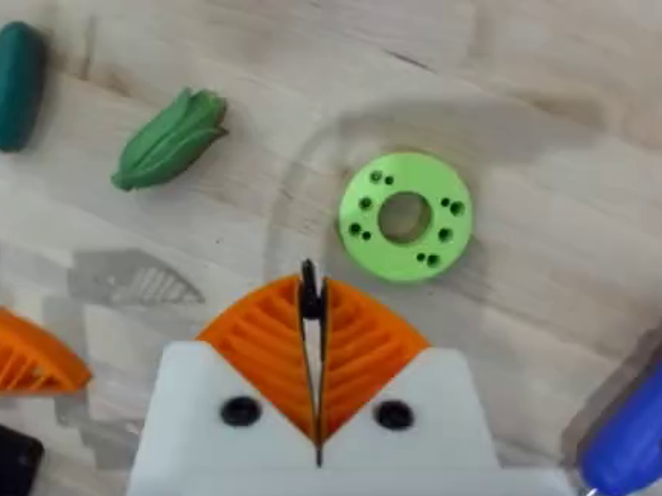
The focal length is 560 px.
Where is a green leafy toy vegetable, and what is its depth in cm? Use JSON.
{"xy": [172, 139], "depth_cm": 36.9}
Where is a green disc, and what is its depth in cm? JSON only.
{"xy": [404, 172], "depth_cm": 37.0}
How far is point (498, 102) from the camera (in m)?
0.37
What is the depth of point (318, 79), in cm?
38.3
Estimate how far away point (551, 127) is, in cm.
37.4
